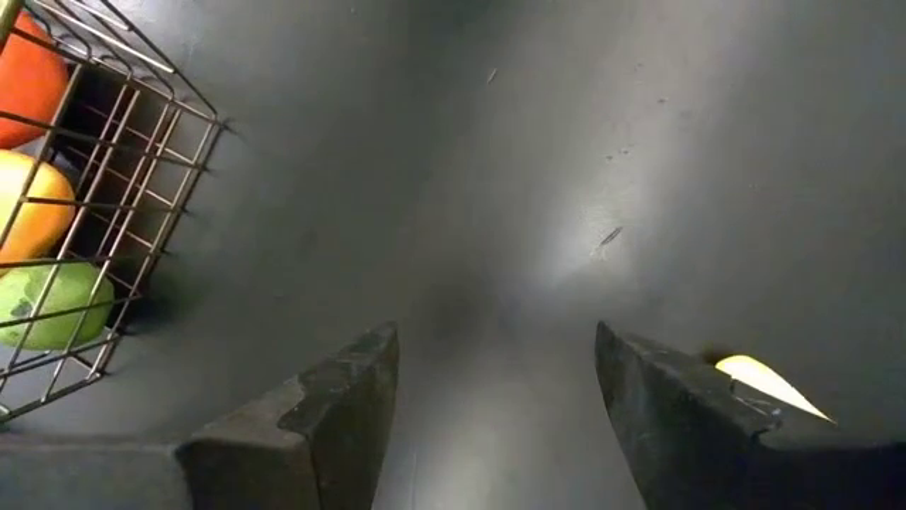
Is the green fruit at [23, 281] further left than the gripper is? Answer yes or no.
Yes
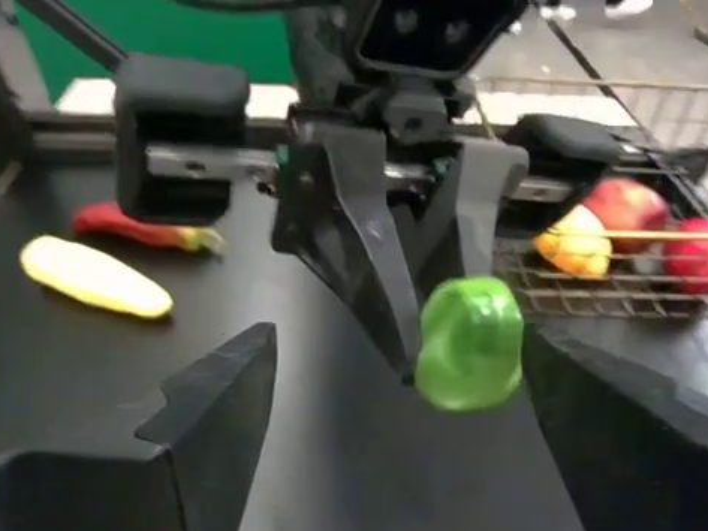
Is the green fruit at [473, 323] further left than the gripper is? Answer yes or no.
No
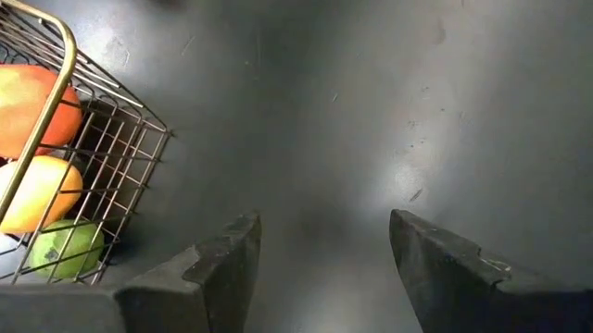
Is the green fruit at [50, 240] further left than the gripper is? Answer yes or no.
Yes
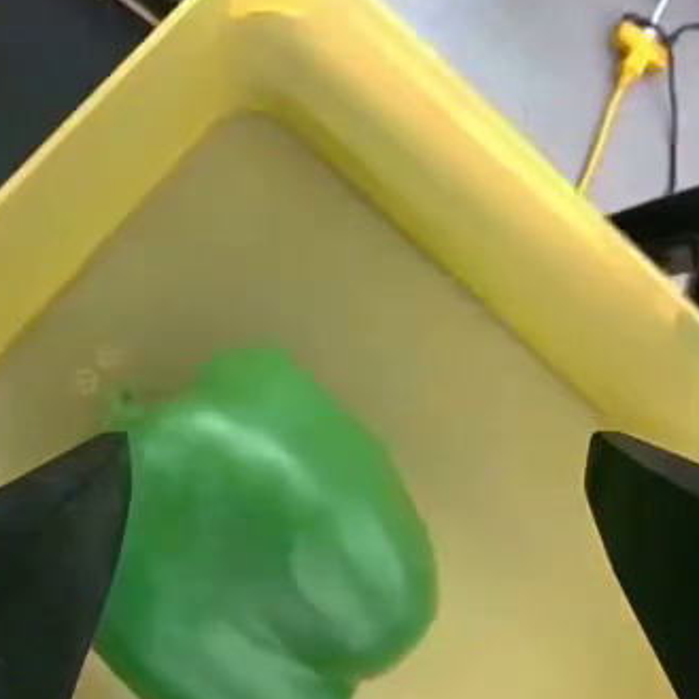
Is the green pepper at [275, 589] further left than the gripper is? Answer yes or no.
Yes
